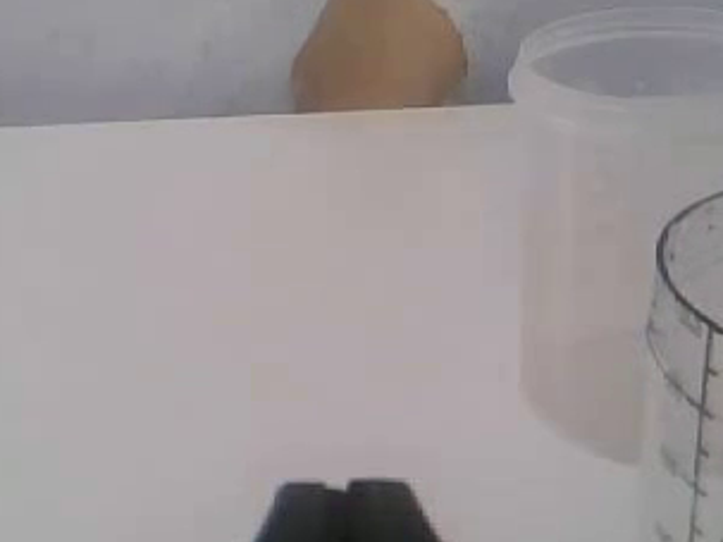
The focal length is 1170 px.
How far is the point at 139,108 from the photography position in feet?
2.224

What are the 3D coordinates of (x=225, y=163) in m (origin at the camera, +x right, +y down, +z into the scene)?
(-0.069, -0.054, 0.589)

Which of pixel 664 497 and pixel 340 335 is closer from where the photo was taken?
pixel 664 497

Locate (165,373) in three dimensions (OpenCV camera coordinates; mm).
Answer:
(-72, 38, 431)

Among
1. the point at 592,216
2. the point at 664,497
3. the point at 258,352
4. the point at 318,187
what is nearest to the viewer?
the point at 664,497

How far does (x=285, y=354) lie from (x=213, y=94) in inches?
10.96

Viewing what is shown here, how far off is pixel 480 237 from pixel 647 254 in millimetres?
177

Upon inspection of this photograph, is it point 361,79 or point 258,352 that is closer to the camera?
point 258,352

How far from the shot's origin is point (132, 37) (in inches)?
25.87

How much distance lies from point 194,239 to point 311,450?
0.158m

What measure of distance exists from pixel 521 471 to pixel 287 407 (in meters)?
0.084

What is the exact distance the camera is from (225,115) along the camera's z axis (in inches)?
26.99

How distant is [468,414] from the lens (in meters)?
0.407

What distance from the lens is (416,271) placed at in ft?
1.621

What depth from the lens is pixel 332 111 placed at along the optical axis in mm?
681

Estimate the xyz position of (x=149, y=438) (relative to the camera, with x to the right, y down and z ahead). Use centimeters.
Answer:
(-7.2, 5.6, 39.7)

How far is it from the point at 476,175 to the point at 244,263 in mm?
137

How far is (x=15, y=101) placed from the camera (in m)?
0.671

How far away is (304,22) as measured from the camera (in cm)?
66.3

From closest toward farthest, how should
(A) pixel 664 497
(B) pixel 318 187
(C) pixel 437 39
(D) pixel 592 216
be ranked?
(A) pixel 664 497
(D) pixel 592 216
(B) pixel 318 187
(C) pixel 437 39

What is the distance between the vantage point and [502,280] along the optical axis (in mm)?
485

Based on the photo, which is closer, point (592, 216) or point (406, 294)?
point (592, 216)

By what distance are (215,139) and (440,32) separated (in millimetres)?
147
